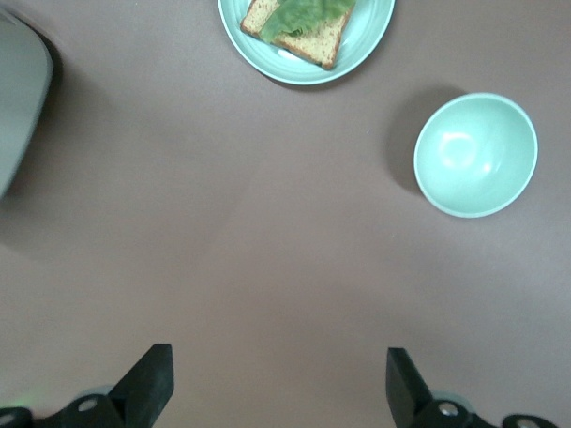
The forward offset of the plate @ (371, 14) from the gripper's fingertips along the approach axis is 11 in.
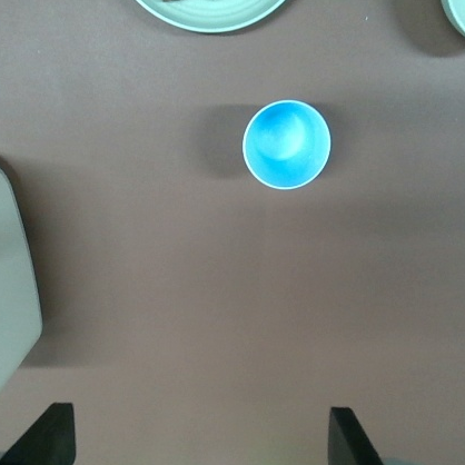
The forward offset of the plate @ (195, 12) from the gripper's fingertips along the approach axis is 10 in.
